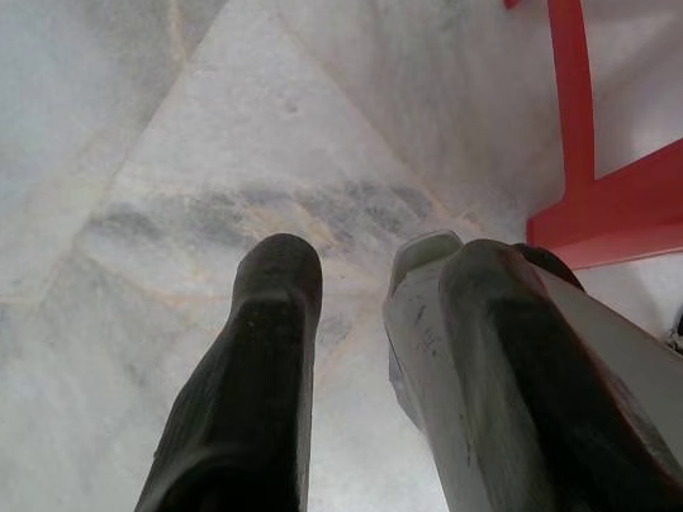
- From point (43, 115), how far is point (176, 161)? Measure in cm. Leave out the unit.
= 16.2
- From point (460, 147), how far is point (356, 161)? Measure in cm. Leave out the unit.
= 11.0
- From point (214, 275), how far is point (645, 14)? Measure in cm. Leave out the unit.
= 53.1
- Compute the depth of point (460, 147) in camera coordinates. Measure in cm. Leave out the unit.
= 53.3
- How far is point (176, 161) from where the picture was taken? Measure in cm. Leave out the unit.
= 55.7
